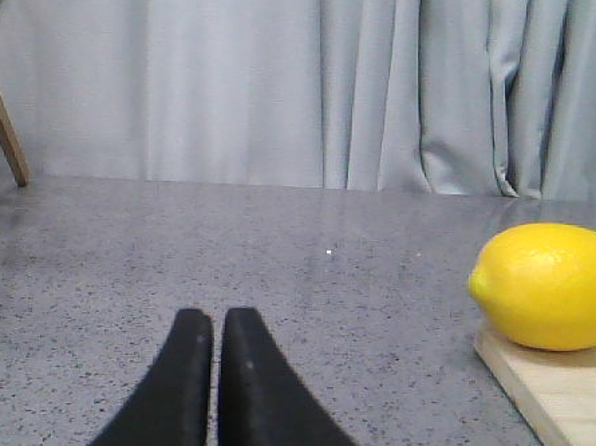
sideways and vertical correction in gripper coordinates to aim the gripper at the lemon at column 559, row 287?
right 16.4cm, down 9.3cm

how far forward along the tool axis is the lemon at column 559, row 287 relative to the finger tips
about 17.7cm

